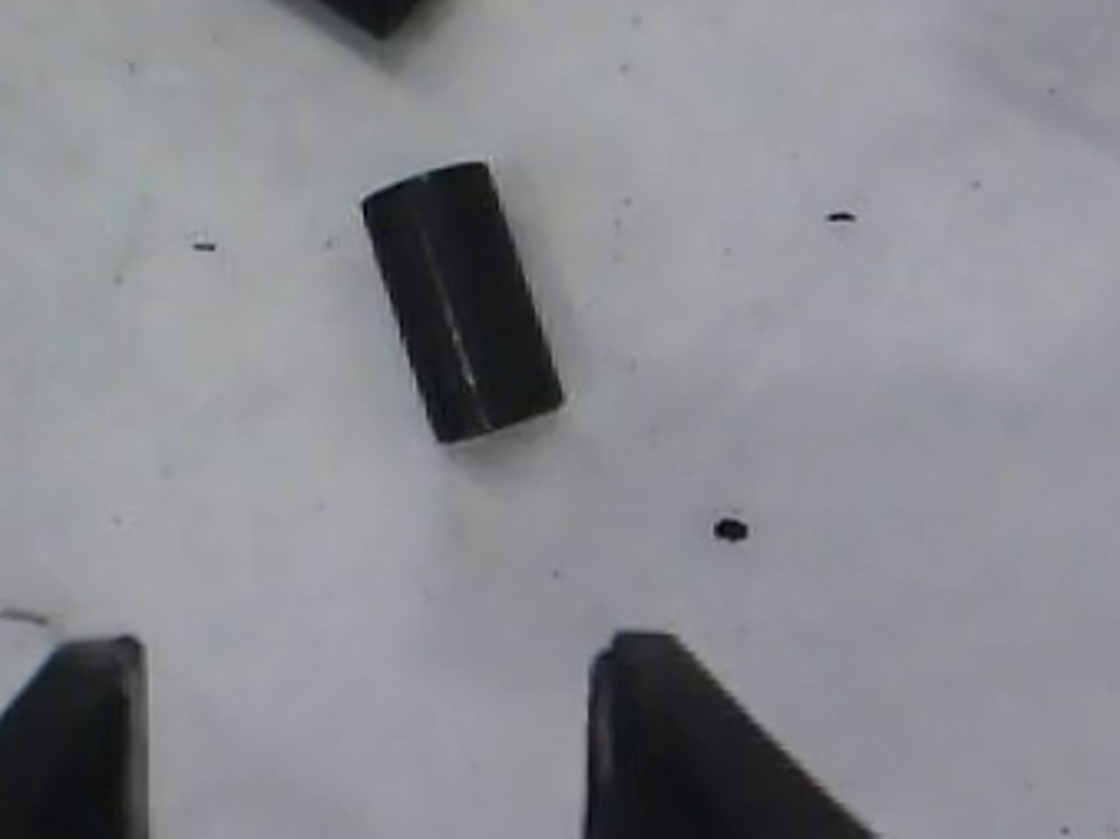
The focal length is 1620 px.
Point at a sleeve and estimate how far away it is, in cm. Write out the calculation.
Position in the image: (464, 295)
Endpoints: (419, 173), (504, 427)
Span in the image = √((504 − 419)² + (427 − 173)²) = 268 px
Physical span ≈ 3.5 cm
Distance from the camera = focal length × physical span ÷ span in the image = 1620 × 3.5 ÷ 268 = 21.2 cm
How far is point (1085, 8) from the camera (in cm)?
22.3
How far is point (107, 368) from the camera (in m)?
0.227
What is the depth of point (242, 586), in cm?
22.6
